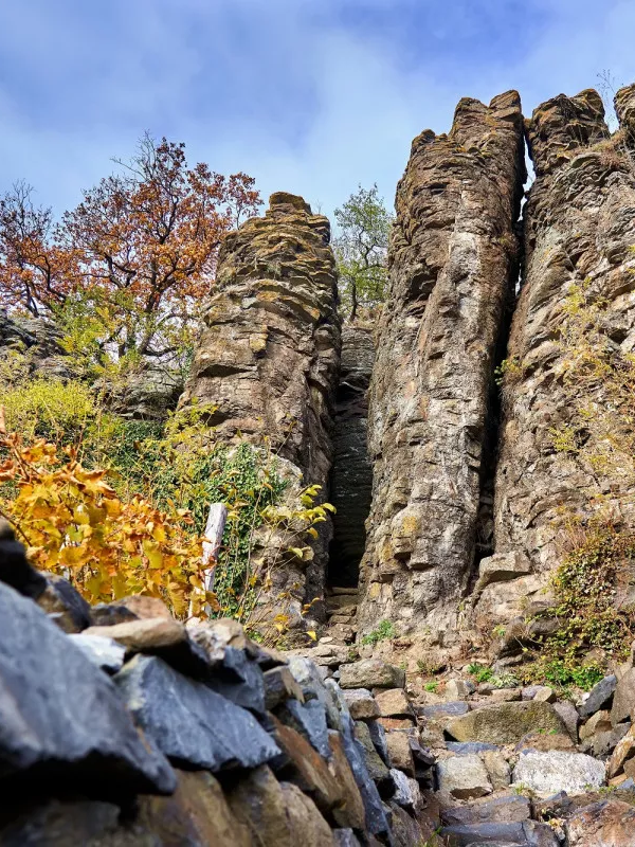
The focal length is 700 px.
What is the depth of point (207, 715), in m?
1.527
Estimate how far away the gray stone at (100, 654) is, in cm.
139.4
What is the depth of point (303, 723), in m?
2.396
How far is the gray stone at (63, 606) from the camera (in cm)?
157.5
